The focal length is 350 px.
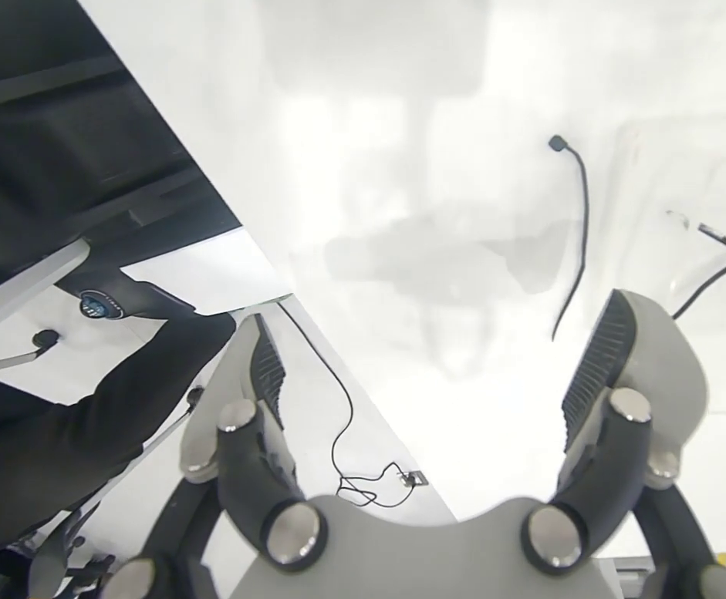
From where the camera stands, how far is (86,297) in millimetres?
678

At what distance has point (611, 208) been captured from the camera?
4.41 inches

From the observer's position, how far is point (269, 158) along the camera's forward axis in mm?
135

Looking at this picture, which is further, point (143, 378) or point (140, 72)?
point (143, 378)

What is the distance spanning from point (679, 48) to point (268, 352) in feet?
0.50

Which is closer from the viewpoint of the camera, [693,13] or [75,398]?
[693,13]

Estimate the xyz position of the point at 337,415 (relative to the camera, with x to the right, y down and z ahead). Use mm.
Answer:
(-81, 447, 1385)

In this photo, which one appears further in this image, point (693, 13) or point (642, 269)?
point (642, 269)

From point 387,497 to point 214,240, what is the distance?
1.57 meters

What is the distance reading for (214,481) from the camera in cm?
8.4

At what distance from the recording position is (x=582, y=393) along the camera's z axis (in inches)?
3.17

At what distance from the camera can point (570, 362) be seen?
0.16m

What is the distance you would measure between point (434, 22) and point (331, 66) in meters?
0.04

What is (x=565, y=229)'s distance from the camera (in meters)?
0.12

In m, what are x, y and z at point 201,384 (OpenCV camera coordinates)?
(-0.579, 0.316, 1.443)

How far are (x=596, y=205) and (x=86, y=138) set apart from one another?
1.913 ft

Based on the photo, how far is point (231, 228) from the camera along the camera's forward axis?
54.3cm

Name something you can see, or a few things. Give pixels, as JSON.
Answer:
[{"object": "loose zip tie", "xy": [586, 220]}]
